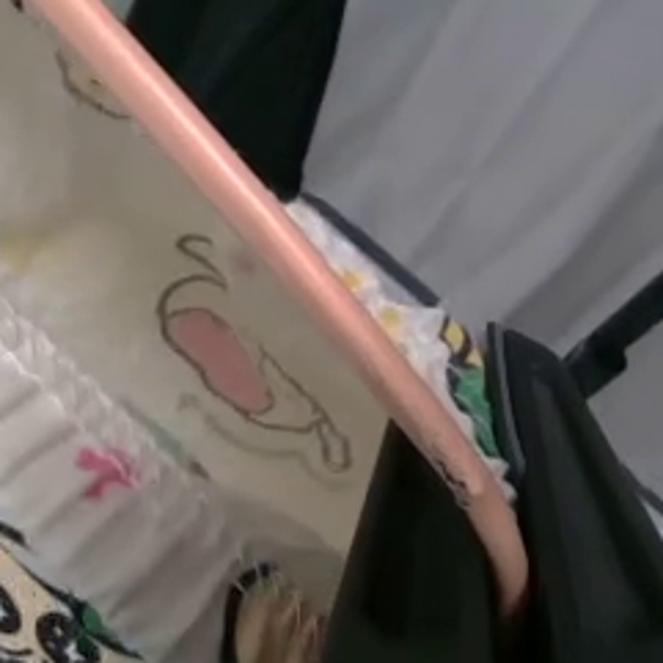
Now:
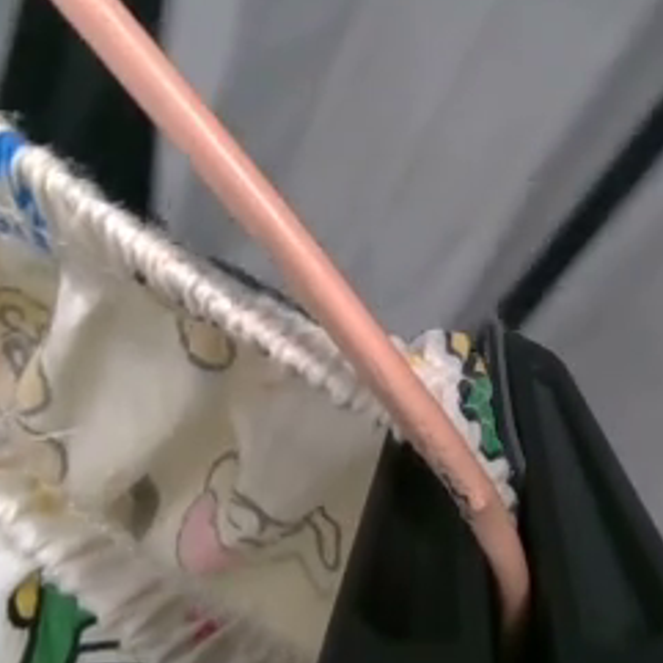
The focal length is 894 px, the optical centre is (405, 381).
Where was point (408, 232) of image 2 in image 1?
[513, 185]
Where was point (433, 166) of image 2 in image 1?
[551, 119]
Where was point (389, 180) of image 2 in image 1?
[502, 128]
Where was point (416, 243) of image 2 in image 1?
[520, 197]
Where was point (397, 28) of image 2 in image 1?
out of view
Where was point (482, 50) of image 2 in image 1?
[625, 3]
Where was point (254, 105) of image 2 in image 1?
[372, 34]
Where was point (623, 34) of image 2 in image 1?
out of view
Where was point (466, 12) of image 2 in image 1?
out of view
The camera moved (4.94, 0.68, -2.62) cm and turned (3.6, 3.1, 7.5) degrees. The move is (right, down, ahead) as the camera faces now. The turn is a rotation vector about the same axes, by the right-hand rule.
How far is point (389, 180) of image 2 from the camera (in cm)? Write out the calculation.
Match in image 1: (502, 128)
Lens distortion: small
Corrected for the turn = (502, 128) rotated by (-3.6, -3.1, -7.5) degrees = (423, 181)
Shift in x = 423 - 389 = 34 px
Pixels from centre = 423 - 405 = 18 px
Depth = (focal length * move right - pixels from centre * move ahead) / shift = (894 * 4.94 - 18 * (-2.62)) / 34 = (4416.36 - (-47.16)) / 34 = 4463.52 / 34 = 131.3 cm
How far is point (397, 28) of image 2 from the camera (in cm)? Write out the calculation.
Match in image 1: out of view, so can't triangulate
Depth ~ 114.5 cm
